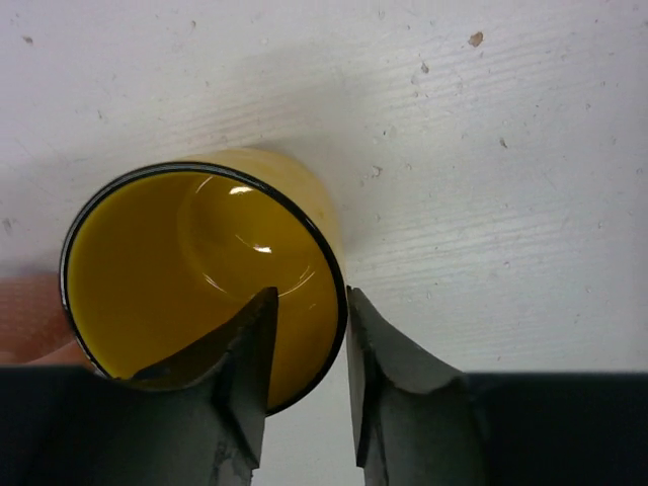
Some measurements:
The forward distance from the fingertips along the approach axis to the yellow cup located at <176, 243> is 4 centimetres.
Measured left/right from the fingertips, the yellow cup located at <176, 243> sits 6 centimetres left.
